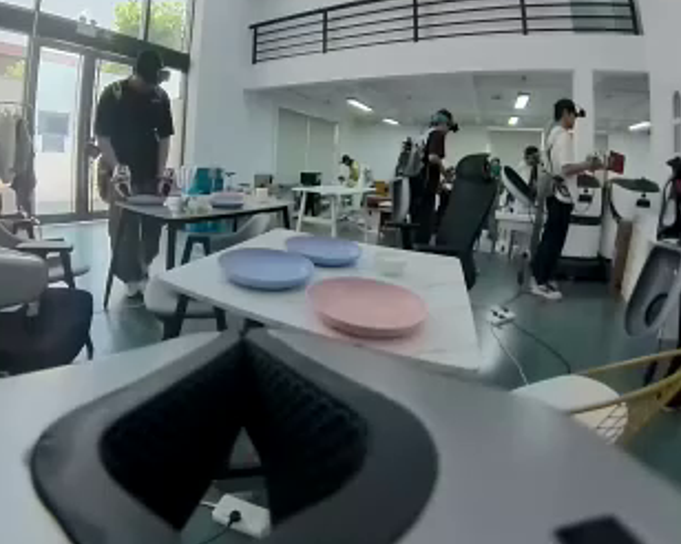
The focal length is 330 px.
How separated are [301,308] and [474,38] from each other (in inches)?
184.77

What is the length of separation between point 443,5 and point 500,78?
1.308m

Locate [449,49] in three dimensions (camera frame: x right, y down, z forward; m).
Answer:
(1.641, -2.820, 3.890)

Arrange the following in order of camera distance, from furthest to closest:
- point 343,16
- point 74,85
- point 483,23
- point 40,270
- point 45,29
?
1. point 343,16
2. point 483,23
3. point 74,85
4. point 45,29
5. point 40,270

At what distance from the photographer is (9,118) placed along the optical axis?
80.36 inches

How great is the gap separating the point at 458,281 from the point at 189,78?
17.361 ft

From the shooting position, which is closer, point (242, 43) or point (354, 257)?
point (354, 257)

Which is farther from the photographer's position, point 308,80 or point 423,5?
point 308,80

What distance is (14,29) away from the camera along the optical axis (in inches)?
73.07

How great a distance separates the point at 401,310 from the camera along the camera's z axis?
73.8cm

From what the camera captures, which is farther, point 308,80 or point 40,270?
point 308,80

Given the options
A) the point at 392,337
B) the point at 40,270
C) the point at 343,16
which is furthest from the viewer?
the point at 343,16

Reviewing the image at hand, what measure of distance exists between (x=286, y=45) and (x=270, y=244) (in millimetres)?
5409

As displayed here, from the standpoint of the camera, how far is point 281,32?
4.845m

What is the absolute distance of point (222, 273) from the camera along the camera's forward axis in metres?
0.808

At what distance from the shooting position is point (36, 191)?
2.864m

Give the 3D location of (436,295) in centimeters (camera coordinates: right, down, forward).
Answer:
(23.7, 6.1, 86.8)

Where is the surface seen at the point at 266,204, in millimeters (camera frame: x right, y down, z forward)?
(-490, -445, 2189)

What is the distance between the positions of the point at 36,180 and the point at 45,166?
342 mm

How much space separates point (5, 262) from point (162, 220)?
151.0 centimetres

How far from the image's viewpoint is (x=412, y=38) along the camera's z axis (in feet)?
13.500

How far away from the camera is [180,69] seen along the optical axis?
4148 mm

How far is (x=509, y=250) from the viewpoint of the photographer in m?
4.485
